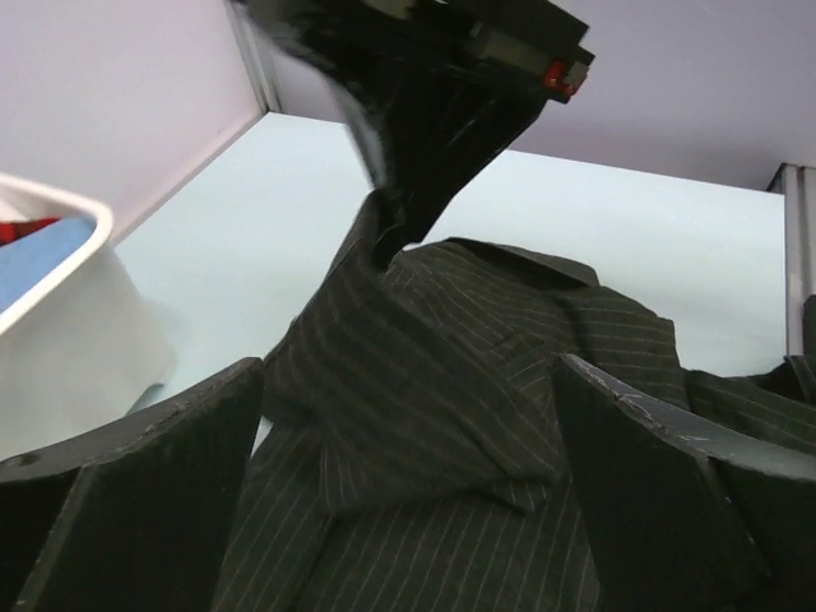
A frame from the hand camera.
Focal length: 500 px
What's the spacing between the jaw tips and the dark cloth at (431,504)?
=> Roughly 9.4 in
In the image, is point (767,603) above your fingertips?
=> No
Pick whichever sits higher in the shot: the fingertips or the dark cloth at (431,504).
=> The fingertips
